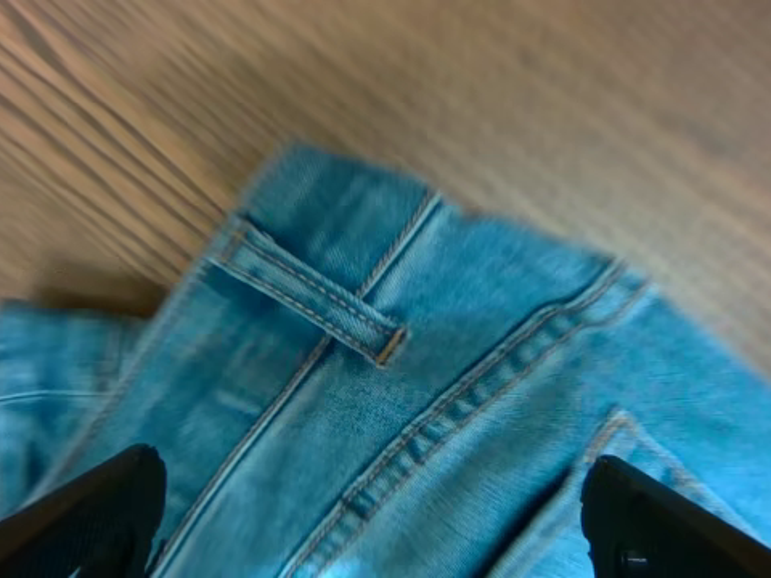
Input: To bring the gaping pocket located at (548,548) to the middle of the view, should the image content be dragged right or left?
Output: left
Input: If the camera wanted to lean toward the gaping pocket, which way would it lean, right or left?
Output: right
